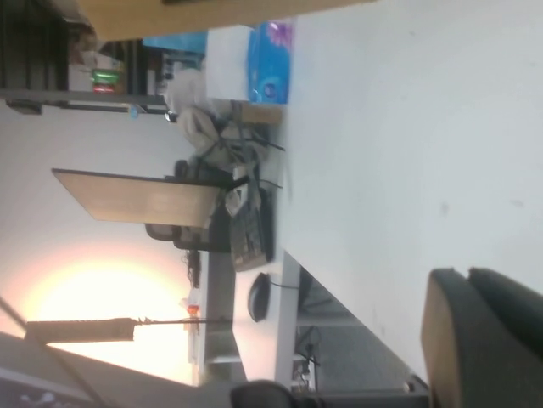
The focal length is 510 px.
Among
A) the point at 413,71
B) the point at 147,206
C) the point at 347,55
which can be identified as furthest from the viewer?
the point at 147,206

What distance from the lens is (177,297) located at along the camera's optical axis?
323.5 centimetres

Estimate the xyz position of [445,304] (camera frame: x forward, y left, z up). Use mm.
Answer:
(86, -30, -16)

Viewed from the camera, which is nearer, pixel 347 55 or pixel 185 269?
pixel 347 55

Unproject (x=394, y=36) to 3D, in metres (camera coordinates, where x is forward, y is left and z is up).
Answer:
(0.487, -0.123, 0.163)

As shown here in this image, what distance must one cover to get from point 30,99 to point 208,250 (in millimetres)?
1127

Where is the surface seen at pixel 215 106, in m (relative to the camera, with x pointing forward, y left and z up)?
(1.110, 0.105, 0.223)

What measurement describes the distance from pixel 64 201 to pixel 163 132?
71.4 cm

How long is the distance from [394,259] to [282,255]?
0.511 m

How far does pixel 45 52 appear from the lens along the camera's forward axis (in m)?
2.717

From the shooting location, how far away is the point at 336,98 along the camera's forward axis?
0.655 metres

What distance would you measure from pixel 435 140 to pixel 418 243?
0.085 meters

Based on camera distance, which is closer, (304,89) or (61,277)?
(304,89)

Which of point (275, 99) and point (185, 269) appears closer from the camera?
point (275, 99)

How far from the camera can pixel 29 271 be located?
121.65 inches

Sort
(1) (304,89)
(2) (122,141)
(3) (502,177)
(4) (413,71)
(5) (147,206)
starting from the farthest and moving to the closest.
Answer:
(2) (122,141) > (5) (147,206) > (1) (304,89) > (4) (413,71) > (3) (502,177)

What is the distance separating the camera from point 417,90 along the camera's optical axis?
43.6 cm

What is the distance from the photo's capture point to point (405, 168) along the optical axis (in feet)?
1.479

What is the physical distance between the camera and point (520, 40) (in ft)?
1.017

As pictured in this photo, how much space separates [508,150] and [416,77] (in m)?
0.149

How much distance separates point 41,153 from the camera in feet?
9.651

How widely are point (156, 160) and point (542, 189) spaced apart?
282.3cm

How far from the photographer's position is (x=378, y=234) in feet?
1.666
